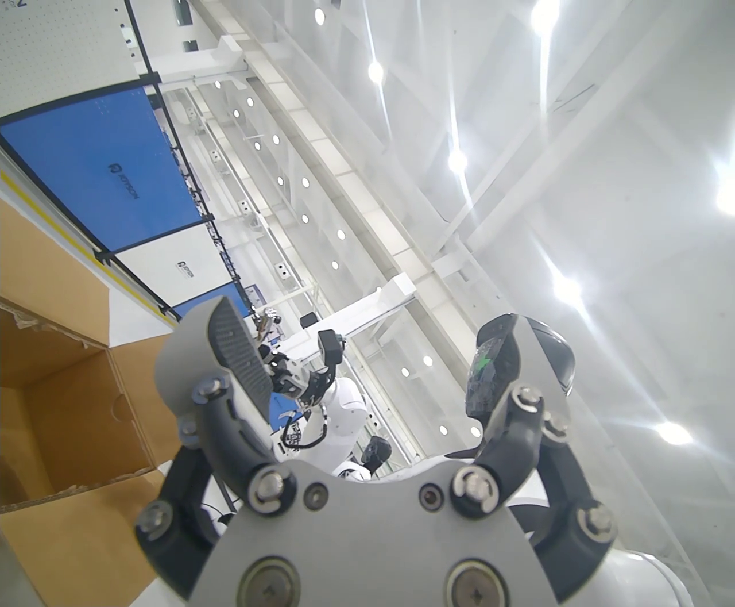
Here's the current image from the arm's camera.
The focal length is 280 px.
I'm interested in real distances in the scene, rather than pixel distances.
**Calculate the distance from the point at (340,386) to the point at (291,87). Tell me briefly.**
Roughly 7.64 meters in a straight line.

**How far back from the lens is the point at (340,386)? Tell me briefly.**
0.57 meters, roughly.

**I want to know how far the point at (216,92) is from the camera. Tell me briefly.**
7.17 meters, roughly.

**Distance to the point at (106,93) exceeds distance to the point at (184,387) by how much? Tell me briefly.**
Close to 1.53 meters.

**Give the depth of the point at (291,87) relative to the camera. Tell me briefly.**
5.99 meters or so.

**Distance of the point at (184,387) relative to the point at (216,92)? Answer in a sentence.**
It comes to 10.14 meters.

